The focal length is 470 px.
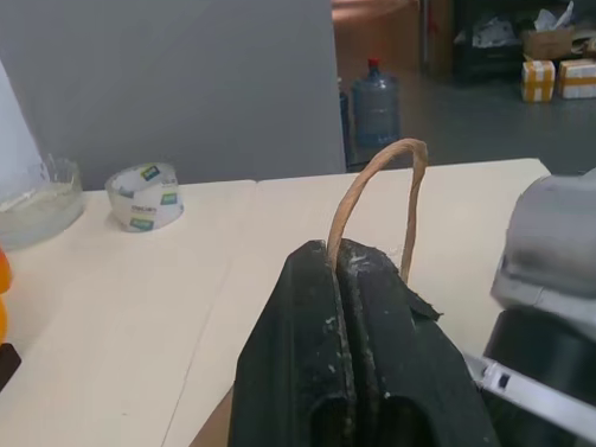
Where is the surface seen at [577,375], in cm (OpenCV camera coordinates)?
(10.4, 5.7, 17.4)

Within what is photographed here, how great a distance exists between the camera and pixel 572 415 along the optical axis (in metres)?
0.164

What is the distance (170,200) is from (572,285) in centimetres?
50.3

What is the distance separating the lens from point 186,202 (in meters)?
0.652

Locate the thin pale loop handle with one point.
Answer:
(383,180)

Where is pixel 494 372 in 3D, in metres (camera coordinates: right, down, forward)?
(0.076, 0.058, 0.181)

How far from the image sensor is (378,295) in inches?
2.82

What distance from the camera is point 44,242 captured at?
23.77 inches

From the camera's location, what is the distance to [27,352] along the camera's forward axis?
1.412ft

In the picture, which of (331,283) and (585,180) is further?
(585,180)

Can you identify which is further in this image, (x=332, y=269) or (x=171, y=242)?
(x=171, y=242)

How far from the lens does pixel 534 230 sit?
7.45 inches

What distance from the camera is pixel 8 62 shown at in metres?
0.701

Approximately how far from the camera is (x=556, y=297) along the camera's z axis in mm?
183

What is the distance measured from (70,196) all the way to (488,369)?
23.28 inches

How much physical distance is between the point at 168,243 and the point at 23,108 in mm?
398

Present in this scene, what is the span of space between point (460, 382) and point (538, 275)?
0.149 m

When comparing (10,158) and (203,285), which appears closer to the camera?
(203,285)
